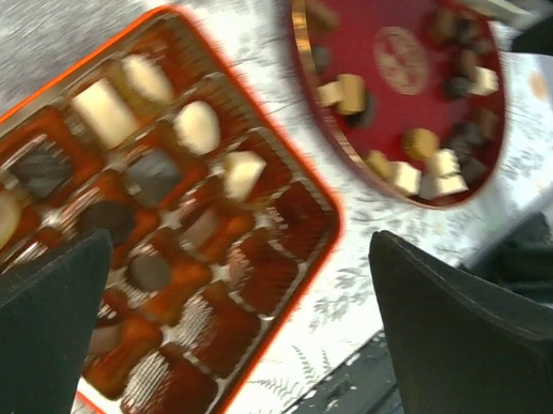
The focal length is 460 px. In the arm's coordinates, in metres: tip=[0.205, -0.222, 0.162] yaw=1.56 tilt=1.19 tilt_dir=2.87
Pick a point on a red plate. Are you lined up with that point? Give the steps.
Red plate: pixel (379, 39)
Where the gripper would land if lowered vertically: (122, 259)
Offset right in the image ≈ 0.241 m
Offset up in the image ≈ 0.221 m
Image right, in the arm's axes = (cos(yaw), sin(yaw)) = (cos(1.56), sin(1.56)) = (0.011, 1.000)
Image up, in the arm's axes = (-sin(yaw), cos(yaw)) = (-1.000, 0.011)
Move = offset right * image right + offset up * image up = 0.241 * (0.011, 1.000) + 0.221 * (-1.000, 0.011) = (-0.218, 0.243) m
New position = tip + move = (0.205, -0.222) + (-0.218, 0.243) = (-0.013, 0.021) m
Length of the move = sqrt((-0.218)^2 + 0.243^2) = 0.326 m
Lined up (within 0.02 m)? 0.326 >= 0.02, so no
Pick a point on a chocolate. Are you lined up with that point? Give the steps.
Chocolate: pixel (107, 215)
Where the gripper would land if lowered vertically: (122, 259)
Offset right in the image ≈ -0.008 m
Offset up in the image ≈ 0.024 m
Image right, in the arm's axes = (cos(yaw), sin(yaw)) = (cos(1.56), sin(1.56)) = (0.011, 1.000)
Image up, in the arm's axes = (-sin(yaw), cos(yaw)) = (-1.000, 0.011)
Move = offset right * image right + offset up * image up = -0.008 * (0.011, 1.000) + 0.024 * (-1.000, 0.011) = (-0.024, -0.008) m
New position = tip + move = (0.205, -0.222) + (-0.024, -0.008) = (0.181, -0.230) m
Length of the move = sqrt((-0.024)^2 + (-0.008)^2) = 0.025 m
Lined up (within 0.02 m)? 0.025 >= 0.02, so no
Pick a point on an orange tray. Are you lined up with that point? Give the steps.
Orange tray: pixel (160, 384)
Where the gripper would land if lowered vertically: (122, 259)
Offset right in the image ≈ 0.030 m
Offset up in the image ≈ -0.068 m
Image right, in the arm's axes = (cos(yaw), sin(yaw)) = (cos(1.56), sin(1.56)) = (0.011, 1.000)
Image up, in the arm's axes = (-sin(yaw), cos(yaw)) = (-1.000, 0.011)
Move = offset right * image right + offset up * image up = 0.030 * (0.011, 1.000) + (-0.068) * (-1.000, 0.011) = (0.068, 0.029) m
New position = tip + move = (0.205, -0.222) + (0.068, 0.029) = (0.273, -0.193) m
Length of the move = sqrt(0.068^2 + 0.029^2) = 0.074 m
Lined up (within 0.02 m)? 0.074 >= 0.02, so no
